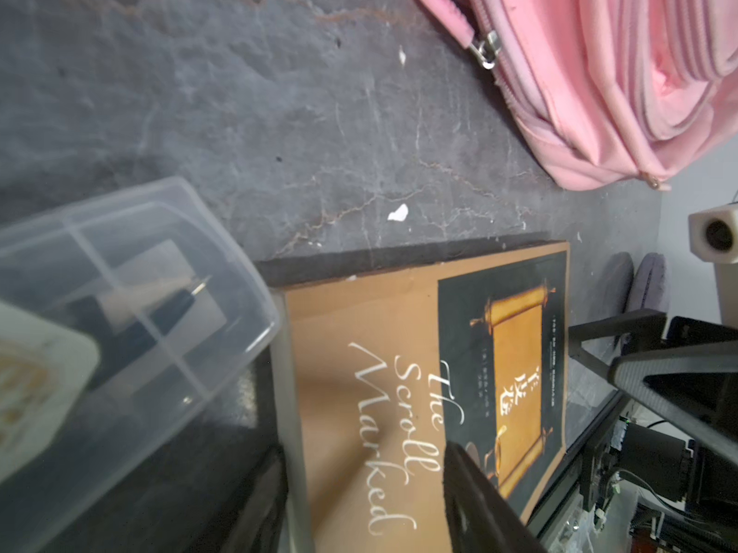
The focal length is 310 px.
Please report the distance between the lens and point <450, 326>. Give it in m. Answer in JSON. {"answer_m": 0.128}
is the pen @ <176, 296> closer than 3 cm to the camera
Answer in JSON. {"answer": false}
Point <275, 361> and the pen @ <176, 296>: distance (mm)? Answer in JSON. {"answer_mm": 33}
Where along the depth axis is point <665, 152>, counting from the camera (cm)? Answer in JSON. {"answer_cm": 17.9}
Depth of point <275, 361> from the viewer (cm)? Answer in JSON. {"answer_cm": 8.8}
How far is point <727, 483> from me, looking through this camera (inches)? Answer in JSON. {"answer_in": 11.1}
